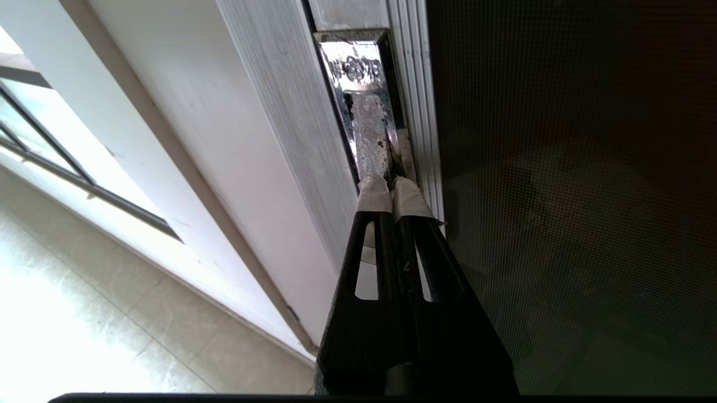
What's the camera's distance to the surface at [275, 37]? roughly 0.12 metres
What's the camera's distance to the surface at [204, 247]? roughly 1.20 metres
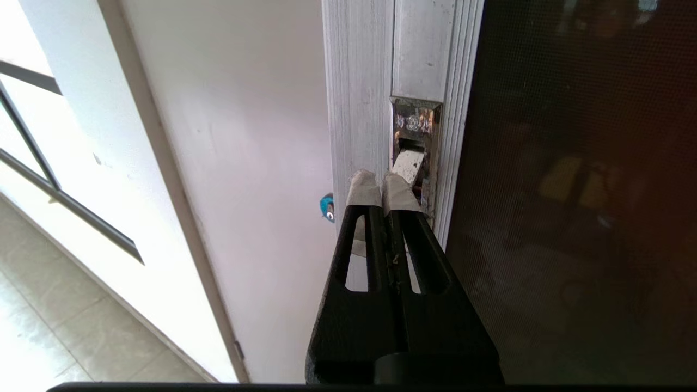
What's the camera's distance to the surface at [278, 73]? roughly 0.52 metres
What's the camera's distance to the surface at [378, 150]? roughly 0.19 metres
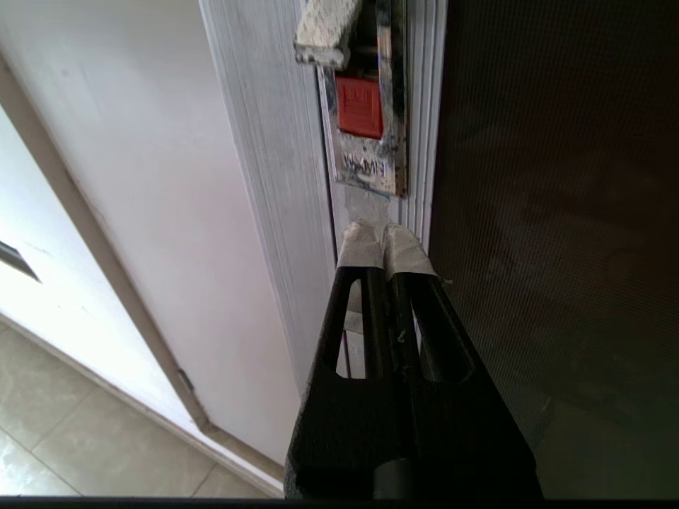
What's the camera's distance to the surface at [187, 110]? roughly 0.53 metres
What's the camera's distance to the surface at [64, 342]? roughly 1.62 metres
